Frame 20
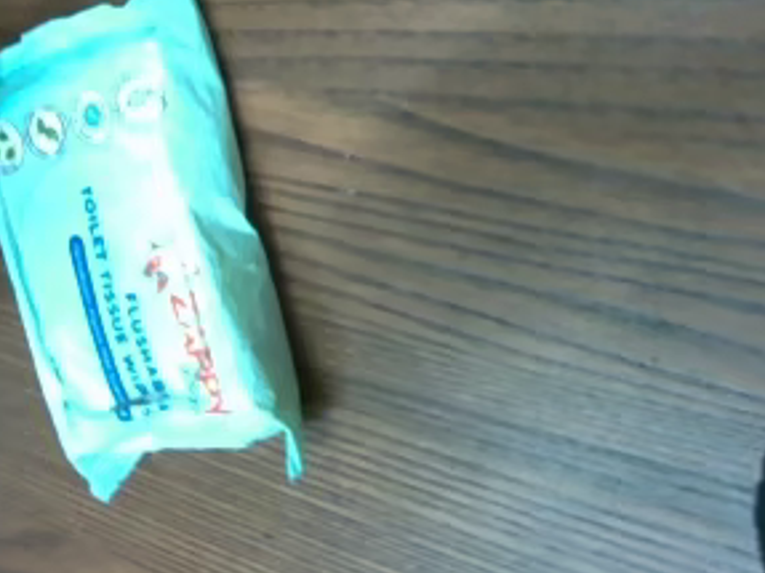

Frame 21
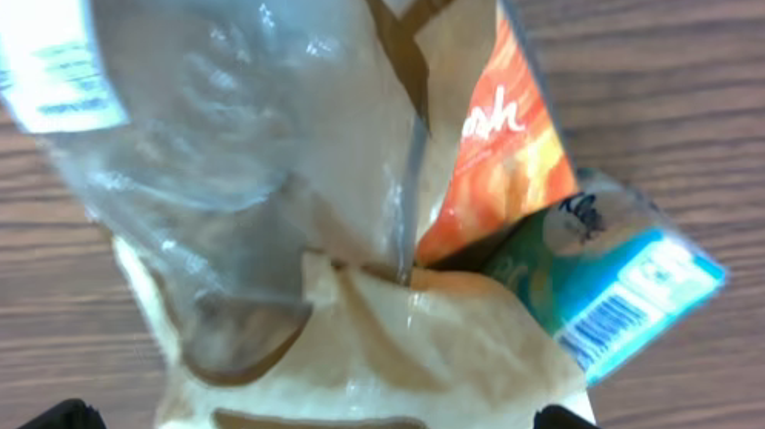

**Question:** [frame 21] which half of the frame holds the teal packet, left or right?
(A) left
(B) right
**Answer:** (B) right

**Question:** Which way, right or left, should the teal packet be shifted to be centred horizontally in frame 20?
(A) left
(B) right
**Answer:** (B) right

